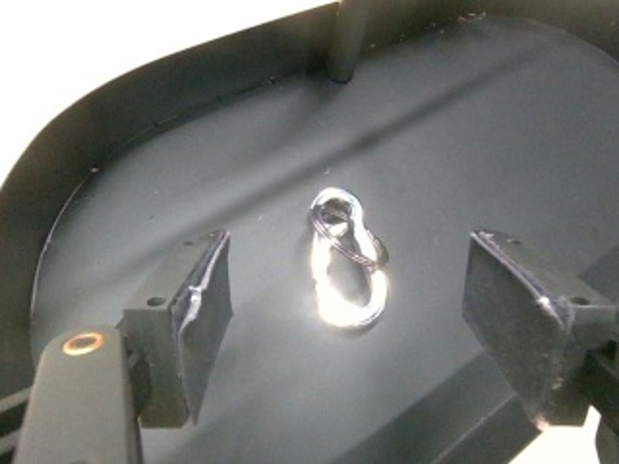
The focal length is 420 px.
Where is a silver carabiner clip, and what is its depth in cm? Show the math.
Location: (337, 211)
Endpoints: (312, 258), (385, 258)
Size in the image = 385 − 312 = 73 px
True size ≈ 2.6 cm
Depth = focal length × true size ÷ size in the image = 420 × 2.6 ÷ 73 = 15.0 cm
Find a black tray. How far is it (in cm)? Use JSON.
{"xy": [519, 120], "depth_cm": 19.2}
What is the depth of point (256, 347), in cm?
13.1
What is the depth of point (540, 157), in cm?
18.4
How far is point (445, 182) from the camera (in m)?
0.17
